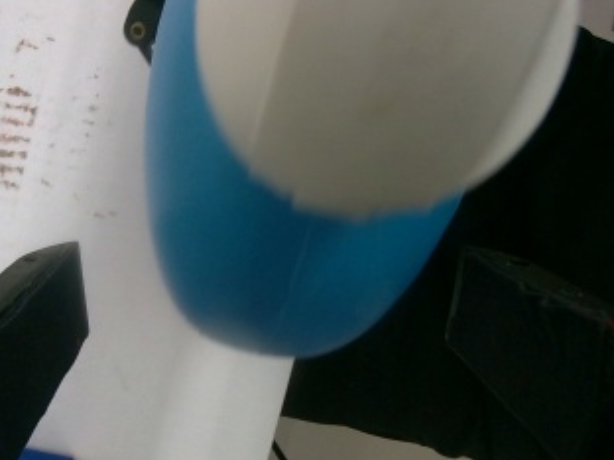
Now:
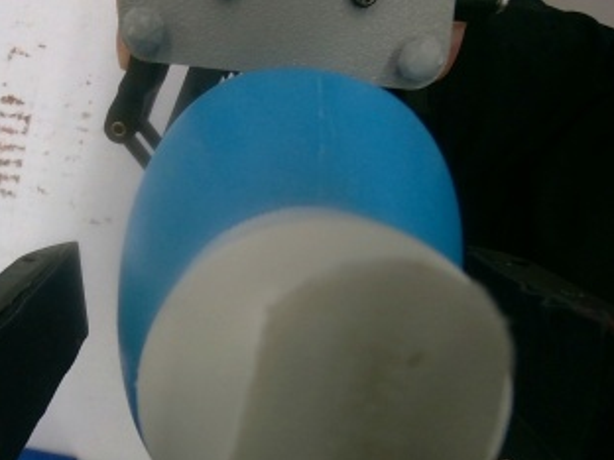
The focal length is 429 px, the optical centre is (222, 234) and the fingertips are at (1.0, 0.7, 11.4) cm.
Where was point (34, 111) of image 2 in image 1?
[40, 103]
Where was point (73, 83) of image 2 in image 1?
[81, 76]
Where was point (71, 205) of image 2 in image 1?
[75, 198]
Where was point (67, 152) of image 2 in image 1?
[73, 144]
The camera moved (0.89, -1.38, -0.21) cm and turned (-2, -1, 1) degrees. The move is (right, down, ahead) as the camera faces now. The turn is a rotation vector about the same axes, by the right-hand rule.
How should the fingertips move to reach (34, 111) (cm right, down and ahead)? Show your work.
Match in image 1: (40, 103)
Lens distortion: small
With the camera's turn undone = (40, 103) rotated by (2, 1, -1) degrees = (44, 91)
Shift in y = 91 - 111 = -20 px
Pixels from centre = 91 - 234 = -143 px
Depth = (focal length * move down - pixels from centre * move ahead) / shift = (429 * (-1.38) - (-143) * (-0.21)) / (-20) = (-592.02 - 30.03) / (-20) = -622.05 / (-20) = 31.1 cm
Right of the camera ≈ -13.8 cm
Down from the camera ≈ -9.0 cm
From the fingertips = (right, down, depth) - fingertips = (-13.8, -9.0, 31.1) - (1.0, 0.7, 11.4) = (-14.8, -9.7, 19.7) cm
Between the fingers? no
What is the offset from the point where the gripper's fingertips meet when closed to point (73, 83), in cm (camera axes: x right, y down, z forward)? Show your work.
Match in image 1: (81, 76)
Lens distortion: small
With the camera's turn undone = (81, 76) rotated by (2, 1, -1) degrees = (85, 62)
Shift in y = 62 - 83 = -21 px
Pixels from centre = 62 - 234 = -172 px
Depth = (focal length * move down - pixels from centre * move ahead) / shift = (429 * (-1.38) - (-172) * (-0.21)) / (-21) = (-592.02 - 36.12) / (-21) = -628.14 / (-21) = 29.9 cm
Right of the camera = (x - centre x) * depth / focal length = (73 - 222) * 29.9 / 429 = -10.4 cm
Down from the camera = (y - centre y) * depth / focal length = (83 - 234) * 29.9 / 429 = -10.5 cm
From the fingertips = (right, down, depth) - fingertips = (-10.4, -10.5, 29.9) - (1.0, 0.7, 11.4) = (-11.4, -11.2, 18.5) cm
Between the fingers? no
